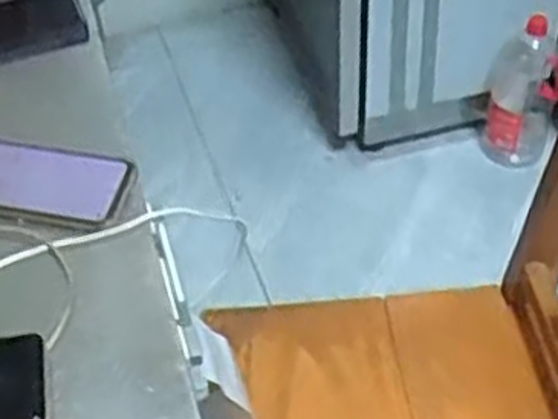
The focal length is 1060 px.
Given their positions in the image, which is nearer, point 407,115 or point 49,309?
point 49,309

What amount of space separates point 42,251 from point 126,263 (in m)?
0.073

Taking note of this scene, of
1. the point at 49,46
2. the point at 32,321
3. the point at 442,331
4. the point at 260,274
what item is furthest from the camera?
the point at 260,274

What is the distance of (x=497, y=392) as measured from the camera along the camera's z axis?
1116 mm

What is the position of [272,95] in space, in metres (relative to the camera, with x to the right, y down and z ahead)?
(-0.013, -0.235, 2.194)

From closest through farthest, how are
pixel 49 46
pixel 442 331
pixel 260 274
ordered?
pixel 49 46 → pixel 442 331 → pixel 260 274

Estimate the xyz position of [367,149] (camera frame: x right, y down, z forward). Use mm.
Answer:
(168, -114, 2021)

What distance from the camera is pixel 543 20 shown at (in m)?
1.846

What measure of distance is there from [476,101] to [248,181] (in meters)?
0.446

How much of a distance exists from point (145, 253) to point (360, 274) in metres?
1.120

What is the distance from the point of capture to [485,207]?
198.7cm

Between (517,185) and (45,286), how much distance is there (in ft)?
4.374

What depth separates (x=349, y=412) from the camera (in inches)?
44.06

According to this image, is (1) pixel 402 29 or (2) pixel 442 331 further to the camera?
(1) pixel 402 29

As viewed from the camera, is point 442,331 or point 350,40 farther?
point 350,40

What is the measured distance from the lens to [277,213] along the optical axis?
6.382 ft

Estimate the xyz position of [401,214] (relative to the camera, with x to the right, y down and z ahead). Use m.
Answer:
(0.225, 0.010, 1.959)

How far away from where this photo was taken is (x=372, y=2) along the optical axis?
184.7cm

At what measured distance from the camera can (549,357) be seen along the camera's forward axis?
3.568 feet

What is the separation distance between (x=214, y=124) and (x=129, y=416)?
1441 millimetres

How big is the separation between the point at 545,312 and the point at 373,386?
19.7 cm

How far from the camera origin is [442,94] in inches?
78.46

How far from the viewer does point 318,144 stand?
205.3cm
